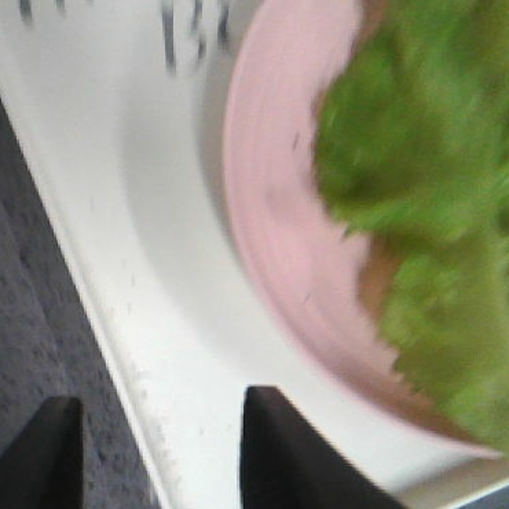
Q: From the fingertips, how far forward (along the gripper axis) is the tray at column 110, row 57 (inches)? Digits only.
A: 6.3
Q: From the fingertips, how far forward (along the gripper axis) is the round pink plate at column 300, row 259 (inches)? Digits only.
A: 4.8
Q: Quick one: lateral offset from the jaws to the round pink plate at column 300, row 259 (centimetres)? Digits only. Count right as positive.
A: 5.2
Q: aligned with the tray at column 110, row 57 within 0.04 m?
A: nope
